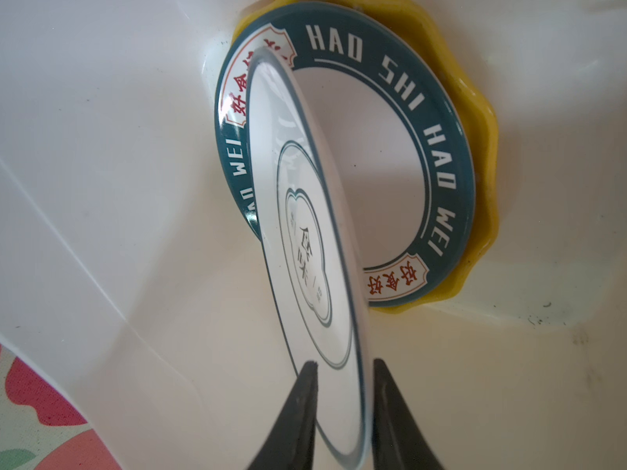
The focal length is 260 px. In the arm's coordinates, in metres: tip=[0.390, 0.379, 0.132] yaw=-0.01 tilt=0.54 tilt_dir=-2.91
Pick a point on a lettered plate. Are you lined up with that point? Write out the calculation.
Lettered plate: pixel (376, 96)
Spot straight below the gripper: (347, 367)
Gap right in the image ≈ -0.028 m, after correcting for the viewing angle (in raw pixels, the point is right of the landing spot)
Gap up in the image ≈ 0.075 m
Image right, in the arm's axes = (cos(yaw), sin(yaw)) = (cos(-0.01), sin(-0.01)) = (1.000, -0.010)
Image up, in the arm's axes = (-sin(yaw), cos(yaw)) = (0.010, 1.000)
Move = gap right × image right + gap up × image up = -0.028 × (1.000, -0.010) + 0.075 × (0.010, 1.000) = (-0.027, 0.075) m
Target = tip + move = (0.390, 0.379) + (-0.027, 0.075) = (0.363, 0.454) m
Distance to move = √((-0.027)² + 0.075²) = 0.080 m
Lined up (within 0.02 m)? 0.080 ≥ 0.02, so no
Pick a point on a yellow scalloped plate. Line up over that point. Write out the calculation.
Yellow scalloped plate: pixel (402, 15)
Spot straight below the gripper: (347, 367)
Gap right in the image ≈ -0.021 m, after correcting for the viewing angle (in raw pixels, the point is right of the landing spot)
Gap up in the image ≈ 0.103 m
Image right, in the arm's axes = (cos(yaw), sin(yaw)) = (cos(-0.01), sin(-0.01)) = (1.000, -0.010)
Image up, in the arm's axes = (-sin(yaw), cos(yaw)) = (0.010, 1.000)
Move = gap right × image right + gap up × image up = -0.021 × (1.000, -0.010) + 0.103 × (0.010, 1.000) = (-0.020, 0.103) m
Target = tip + move = (0.390, 0.379) + (-0.020, 0.103) = (0.370, 0.482) m
Distance to move = √((-0.020)² + 0.103²) = 0.105 m
Lined up before moving (within 0.02 m)? 0.105 ≥ 0.02, so no
